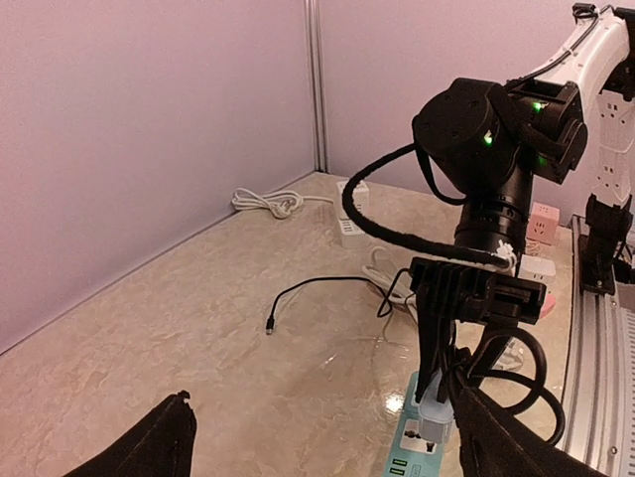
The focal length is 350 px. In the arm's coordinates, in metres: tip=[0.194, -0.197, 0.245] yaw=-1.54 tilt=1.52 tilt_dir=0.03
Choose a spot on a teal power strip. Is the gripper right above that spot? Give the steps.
Teal power strip: pixel (409, 455)
Going straight down, the gripper lands: below the picture
Gap right in the picture ≈ 0.067 m
Gap up in the picture ≈ 0.080 m
Picture right, in the arm's axes = (cos(yaw), sin(yaw)) = (cos(-1.54), sin(-1.54)) = (0.031, -1.000)
Picture up, in the arm's axes = (-sin(yaw), cos(yaw)) = (1.000, 0.031)
Move = gap right × picture right + gap up × picture up = 0.067 × (0.031, -1.000) + 0.080 × (1.000, 0.031) = (0.082, -0.065) m
Target = tip + move = (0.194, -0.197) + (0.082, -0.065) = (0.276, -0.262) m
Length of the move = √(0.082² + (-0.065)²) = 0.105 m
Lined up (within 0.02 m)? 0.105 ≥ 0.02, so no
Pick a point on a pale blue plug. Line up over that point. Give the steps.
Pale blue plug: pixel (434, 421)
Going straight down, the gripper lands: below the picture
Gap right in the picture ≈ 0.070 m
Gap up in the picture ≈ 0.063 m
Picture right, in the arm's axes = (cos(yaw), sin(yaw)) = (cos(-1.54), sin(-1.54)) = (0.031, -1.000)
Picture up, in the arm's axes = (-sin(yaw), cos(yaw)) = (1.000, 0.031)
Move = gap right × picture right + gap up × picture up = 0.070 × (0.031, -1.000) + 0.063 × (1.000, 0.031) = (0.065, -0.068) m
Target = tip + move = (0.194, -0.197) + (0.065, -0.068) = (0.259, -0.265) m
Length of the move = √(0.065² + (-0.068)²) = 0.094 m
Lined up before moving (within 0.02 m)? 0.094 ≥ 0.02, so no
